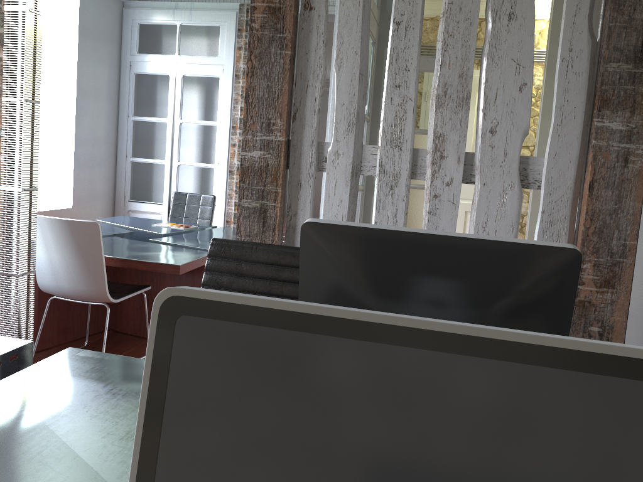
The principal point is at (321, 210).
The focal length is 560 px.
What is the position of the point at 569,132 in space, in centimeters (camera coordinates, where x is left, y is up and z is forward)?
(-88, 27, 198)

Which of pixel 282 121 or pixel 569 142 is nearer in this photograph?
pixel 569 142

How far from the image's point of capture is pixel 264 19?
214 centimetres

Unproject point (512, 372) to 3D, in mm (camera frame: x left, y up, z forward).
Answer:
(-135, -115, 392)

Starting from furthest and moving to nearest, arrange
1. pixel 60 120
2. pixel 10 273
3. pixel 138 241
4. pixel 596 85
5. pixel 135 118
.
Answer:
pixel 135 118 → pixel 60 120 → pixel 138 241 → pixel 10 273 → pixel 596 85

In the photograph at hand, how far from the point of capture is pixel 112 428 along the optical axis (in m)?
1.17

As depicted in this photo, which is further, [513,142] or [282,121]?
[282,121]

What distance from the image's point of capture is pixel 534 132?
530 cm

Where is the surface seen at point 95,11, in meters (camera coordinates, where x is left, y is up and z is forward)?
(2.17, 1.90, 5.34)

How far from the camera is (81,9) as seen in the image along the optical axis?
16.8 feet

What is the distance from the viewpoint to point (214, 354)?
0.44 m

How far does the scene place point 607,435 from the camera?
38 centimetres

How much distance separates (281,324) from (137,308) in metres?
3.69

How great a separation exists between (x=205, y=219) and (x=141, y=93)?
1980mm

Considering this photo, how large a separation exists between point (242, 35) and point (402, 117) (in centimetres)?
381

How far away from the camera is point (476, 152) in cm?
206

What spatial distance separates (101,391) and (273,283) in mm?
687

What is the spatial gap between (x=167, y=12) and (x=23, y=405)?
5109 millimetres

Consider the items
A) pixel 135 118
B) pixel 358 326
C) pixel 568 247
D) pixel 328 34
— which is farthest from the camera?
pixel 328 34

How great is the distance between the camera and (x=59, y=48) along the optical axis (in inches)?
203

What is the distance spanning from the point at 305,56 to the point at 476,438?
1.92 m

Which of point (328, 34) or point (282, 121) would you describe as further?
point (328, 34)

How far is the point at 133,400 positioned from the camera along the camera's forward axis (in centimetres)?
130
